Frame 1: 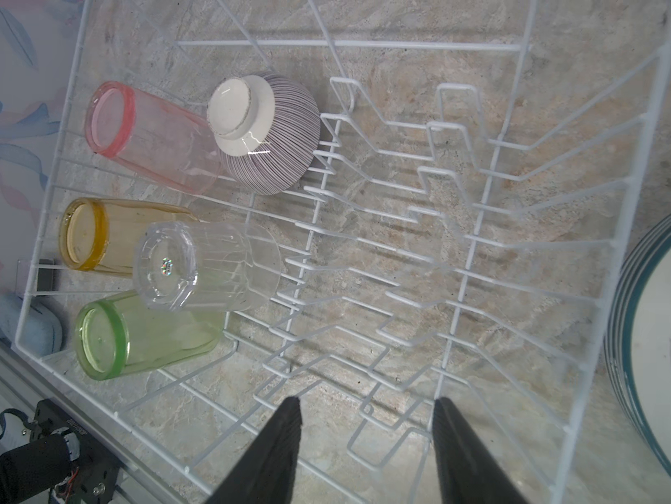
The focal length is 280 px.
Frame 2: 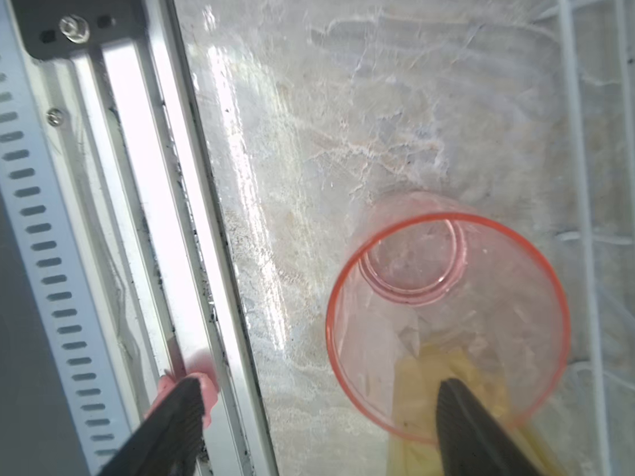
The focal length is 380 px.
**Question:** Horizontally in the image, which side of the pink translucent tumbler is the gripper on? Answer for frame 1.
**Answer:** Right

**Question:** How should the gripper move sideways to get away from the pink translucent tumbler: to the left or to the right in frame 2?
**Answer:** Left

